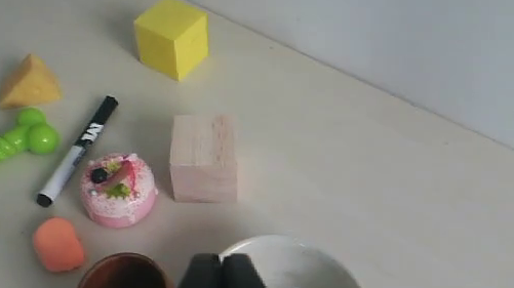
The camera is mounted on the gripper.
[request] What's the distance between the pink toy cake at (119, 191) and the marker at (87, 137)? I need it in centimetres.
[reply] 11.0cm
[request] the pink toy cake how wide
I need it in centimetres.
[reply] 6.5cm
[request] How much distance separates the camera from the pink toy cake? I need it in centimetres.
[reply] 44.0cm
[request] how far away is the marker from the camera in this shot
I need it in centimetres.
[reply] 52.5cm
